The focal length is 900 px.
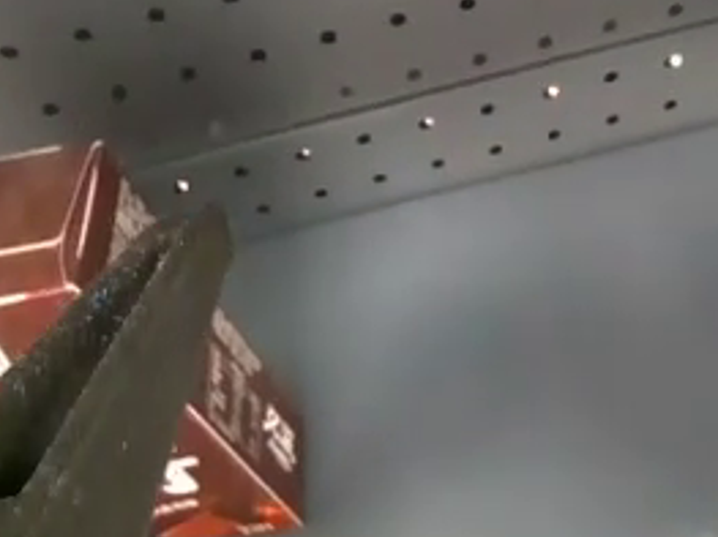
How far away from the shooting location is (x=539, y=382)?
31.7 cm

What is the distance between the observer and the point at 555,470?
296 millimetres

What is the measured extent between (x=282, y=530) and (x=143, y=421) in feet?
0.719

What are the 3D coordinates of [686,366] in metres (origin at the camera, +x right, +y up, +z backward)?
(0.117, -0.035, -0.305)

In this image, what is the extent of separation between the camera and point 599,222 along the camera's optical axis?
1.152 feet

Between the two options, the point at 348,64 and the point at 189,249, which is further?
the point at 348,64

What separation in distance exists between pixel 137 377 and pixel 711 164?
12.24 inches

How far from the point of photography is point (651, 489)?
28.4 centimetres

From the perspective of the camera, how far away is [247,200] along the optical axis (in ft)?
1.214

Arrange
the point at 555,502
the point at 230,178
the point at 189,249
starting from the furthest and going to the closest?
the point at 230,178, the point at 555,502, the point at 189,249

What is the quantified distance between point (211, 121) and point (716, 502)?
0.728ft

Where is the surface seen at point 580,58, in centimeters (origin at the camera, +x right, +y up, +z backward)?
(8.4, 7.9, -33.0)

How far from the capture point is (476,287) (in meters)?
0.348

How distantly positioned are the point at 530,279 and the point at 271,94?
0.389 ft

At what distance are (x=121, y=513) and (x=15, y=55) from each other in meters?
0.249

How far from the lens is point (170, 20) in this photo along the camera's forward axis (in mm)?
303

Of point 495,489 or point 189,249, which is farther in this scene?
point 495,489

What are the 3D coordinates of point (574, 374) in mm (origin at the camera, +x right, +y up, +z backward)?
(78, -38, -315)

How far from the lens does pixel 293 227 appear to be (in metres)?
0.385

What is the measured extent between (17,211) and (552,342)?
0.623 feet

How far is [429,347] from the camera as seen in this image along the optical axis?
337 millimetres

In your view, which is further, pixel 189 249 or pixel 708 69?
pixel 708 69

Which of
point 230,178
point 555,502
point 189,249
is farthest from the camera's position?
point 230,178
